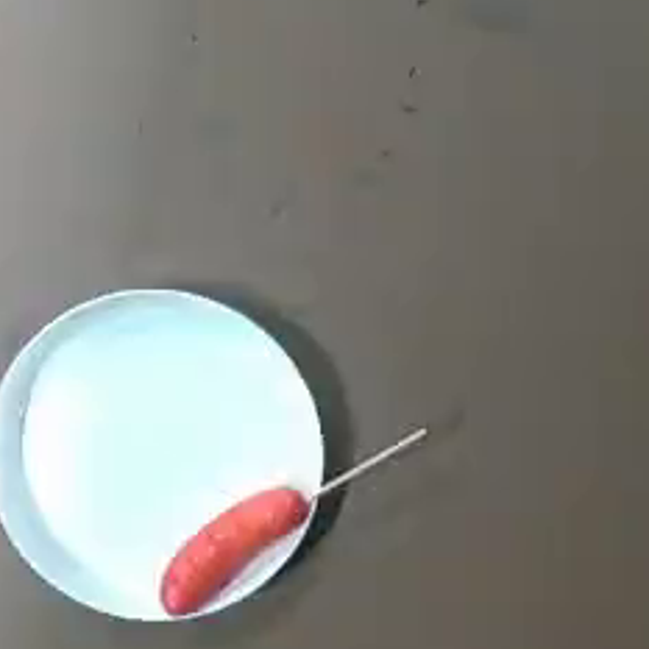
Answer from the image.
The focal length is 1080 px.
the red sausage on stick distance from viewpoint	58 cm
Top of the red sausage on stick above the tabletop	3 cm
